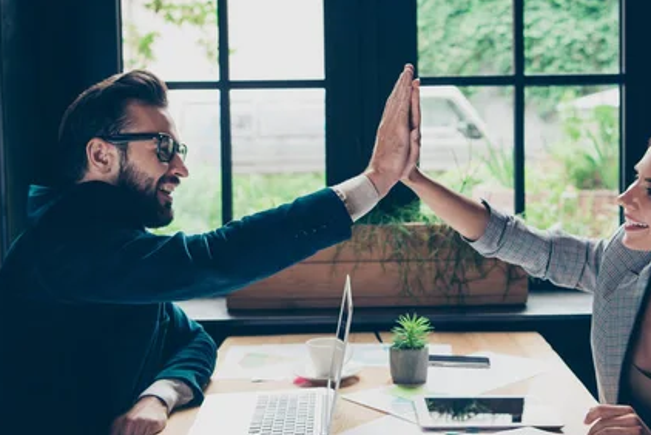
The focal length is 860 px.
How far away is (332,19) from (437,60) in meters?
0.40

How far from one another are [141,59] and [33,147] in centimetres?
49

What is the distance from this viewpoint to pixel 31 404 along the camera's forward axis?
1.86m

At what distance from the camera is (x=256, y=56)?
120 inches

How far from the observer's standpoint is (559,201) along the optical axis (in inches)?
120

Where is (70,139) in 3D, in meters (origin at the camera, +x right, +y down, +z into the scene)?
(-0.60, -0.18, 2.05)

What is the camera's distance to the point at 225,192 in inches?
120

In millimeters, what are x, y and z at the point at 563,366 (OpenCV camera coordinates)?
(620, 387, 2210)

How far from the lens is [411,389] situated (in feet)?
6.68

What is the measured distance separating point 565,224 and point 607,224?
15cm

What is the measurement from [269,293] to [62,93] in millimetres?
995

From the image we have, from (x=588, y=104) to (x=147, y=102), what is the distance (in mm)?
1672

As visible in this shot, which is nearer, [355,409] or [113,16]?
[355,409]

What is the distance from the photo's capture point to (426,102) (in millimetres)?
3039

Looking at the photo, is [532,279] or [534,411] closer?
[534,411]

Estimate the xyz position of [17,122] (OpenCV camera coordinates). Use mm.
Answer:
(-987, -306, 2790)

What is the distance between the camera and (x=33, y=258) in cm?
186

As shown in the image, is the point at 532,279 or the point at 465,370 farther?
the point at 532,279

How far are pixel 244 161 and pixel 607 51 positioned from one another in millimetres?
1357

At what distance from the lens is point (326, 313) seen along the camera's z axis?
2.81m

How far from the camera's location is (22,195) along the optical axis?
2838mm
